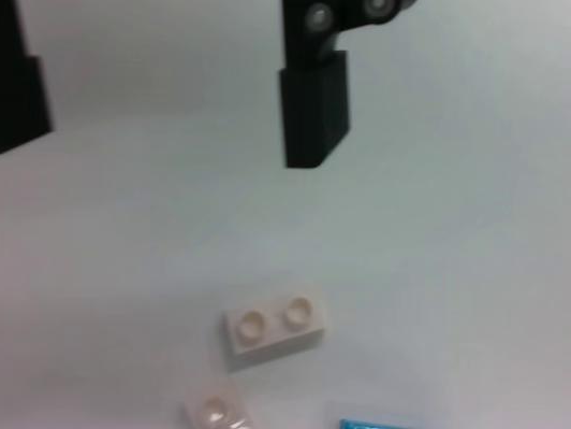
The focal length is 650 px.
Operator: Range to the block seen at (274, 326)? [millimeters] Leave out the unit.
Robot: 216
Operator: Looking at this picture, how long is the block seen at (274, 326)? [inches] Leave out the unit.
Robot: 1.3
